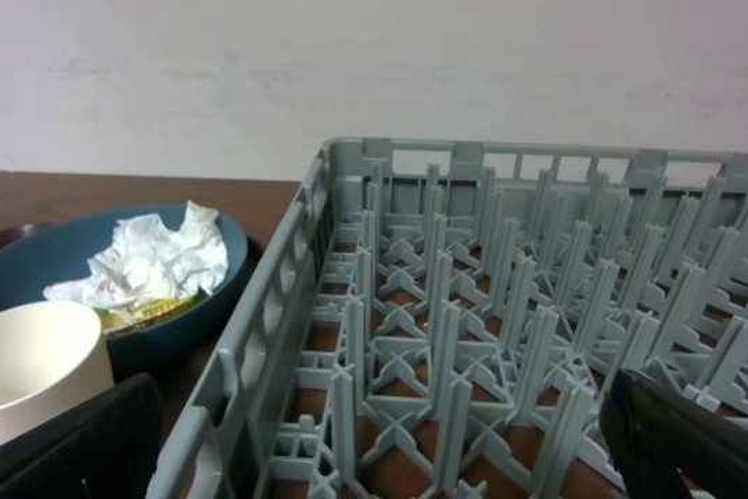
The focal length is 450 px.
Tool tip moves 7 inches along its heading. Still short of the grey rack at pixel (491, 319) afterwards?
Yes.
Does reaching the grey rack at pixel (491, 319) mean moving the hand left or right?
Right.
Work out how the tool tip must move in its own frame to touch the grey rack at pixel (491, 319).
Right: 3.7 inches; down: 5.3 inches; forward: 9.4 inches.
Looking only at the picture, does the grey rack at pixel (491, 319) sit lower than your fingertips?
No.
